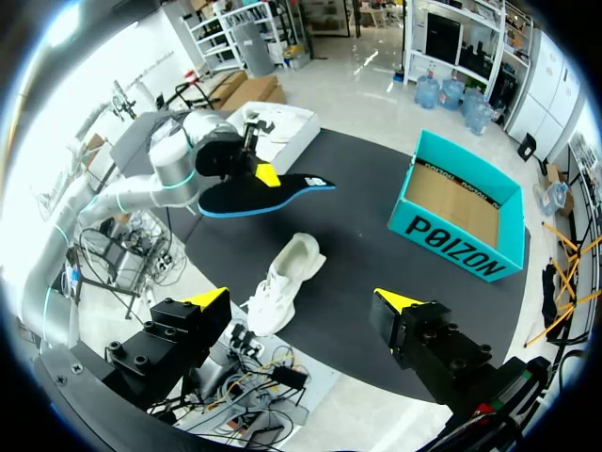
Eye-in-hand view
What's the distance from my viewpoint to point <239, 384>? I need it in centimetres. No need to be exact.
Answer:
89 centimetres
What depth would a depth sensor at the camera report for the shoe @ <280, 279>? I need it in centimetres. No need to be exact.
Answer:
39 centimetres
Point <213, 266> vs point <451, 139>, which is nearer the lens?
Answer:
point <213, 266>
camera to point <386, 70> distance pls
I need it in centimetres. No need to be exact.
Answer:
230 centimetres
If you measured from the camera, would point <277, 334> or point <242, 243> be closer?
Answer:
point <277, 334>
How far back from the lens is point <324, 156>? I need it in centimetres. No need to be exact.
Answer:
68 centimetres
How much distance lies between the shoe @ <280, 279> and point <451, 139>, point to point? I need it in centimetres. No need to be exact.
Answer:
222 centimetres
For the log: distance between point <324, 156> and point <277, 334>? I need it in centimetres. No need to be exact.
Answer:
59 centimetres
